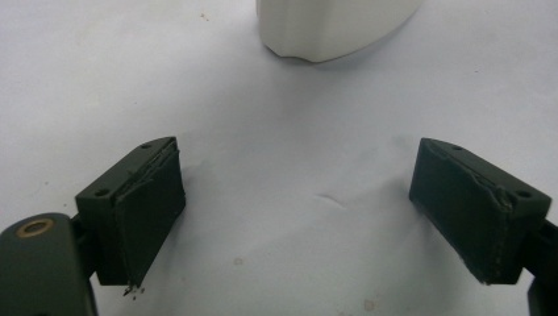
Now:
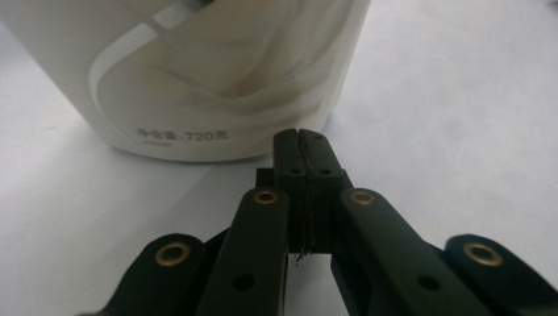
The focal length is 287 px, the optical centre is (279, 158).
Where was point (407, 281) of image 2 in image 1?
on the gripper
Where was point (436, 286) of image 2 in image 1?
on the gripper
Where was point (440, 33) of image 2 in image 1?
out of view
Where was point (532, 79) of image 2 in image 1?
out of view
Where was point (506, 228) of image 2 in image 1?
out of view
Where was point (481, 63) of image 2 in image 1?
out of view
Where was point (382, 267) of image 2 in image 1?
on the gripper
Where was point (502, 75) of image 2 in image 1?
out of view
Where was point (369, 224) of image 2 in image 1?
on the gripper
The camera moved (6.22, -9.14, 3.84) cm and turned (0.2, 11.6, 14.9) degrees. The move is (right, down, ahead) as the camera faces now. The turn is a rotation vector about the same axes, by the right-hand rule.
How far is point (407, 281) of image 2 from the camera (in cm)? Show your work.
Same point in image 1: it moves with the camera, so can't triangulate
Depth ≈ 5.0 cm
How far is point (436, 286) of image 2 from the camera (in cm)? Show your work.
Same point in image 1: it moves with the camera, so can't triangulate
Depth ≈ 5.0 cm
